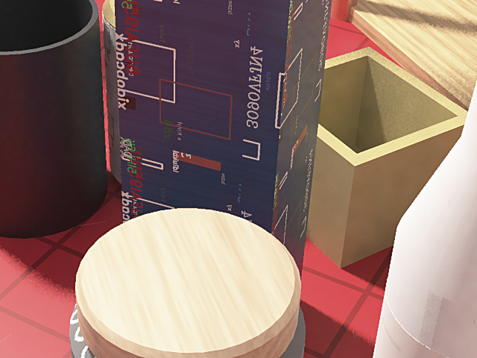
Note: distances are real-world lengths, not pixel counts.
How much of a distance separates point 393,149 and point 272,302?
0.230 m

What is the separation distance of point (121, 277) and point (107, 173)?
0.300 m

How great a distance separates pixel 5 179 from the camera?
1.605 ft

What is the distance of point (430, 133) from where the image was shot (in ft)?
1.609

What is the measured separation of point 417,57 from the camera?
673mm

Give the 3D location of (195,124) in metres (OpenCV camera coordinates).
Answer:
(-0.017, -0.021, 0.368)

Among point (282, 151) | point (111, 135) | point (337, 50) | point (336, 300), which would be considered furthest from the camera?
point (337, 50)

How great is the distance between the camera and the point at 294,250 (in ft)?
1.448

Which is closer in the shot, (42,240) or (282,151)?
(282,151)

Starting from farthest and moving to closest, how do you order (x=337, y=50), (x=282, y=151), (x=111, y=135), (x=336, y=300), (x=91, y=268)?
(x=337, y=50)
(x=111, y=135)
(x=336, y=300)
(x=282, y=151)
(x=91, y=268)

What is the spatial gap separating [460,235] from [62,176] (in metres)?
0.269

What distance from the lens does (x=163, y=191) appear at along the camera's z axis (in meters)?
0.393

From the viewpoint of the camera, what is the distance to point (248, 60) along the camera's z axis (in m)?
0.343

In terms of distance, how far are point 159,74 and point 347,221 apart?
164mm

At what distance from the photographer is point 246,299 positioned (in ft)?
0.867

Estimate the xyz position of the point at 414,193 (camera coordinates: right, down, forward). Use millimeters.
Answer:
(94, 8, 507)

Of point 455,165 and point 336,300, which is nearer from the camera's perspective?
point 455,165

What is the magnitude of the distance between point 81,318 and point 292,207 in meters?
0.166

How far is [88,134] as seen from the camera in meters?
0.500

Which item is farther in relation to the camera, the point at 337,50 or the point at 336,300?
the point at 337,50

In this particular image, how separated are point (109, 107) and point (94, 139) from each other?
0.095 ft

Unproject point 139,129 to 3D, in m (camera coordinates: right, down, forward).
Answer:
(-0.040, -0.020, 0.379)

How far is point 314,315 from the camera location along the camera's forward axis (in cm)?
47.5
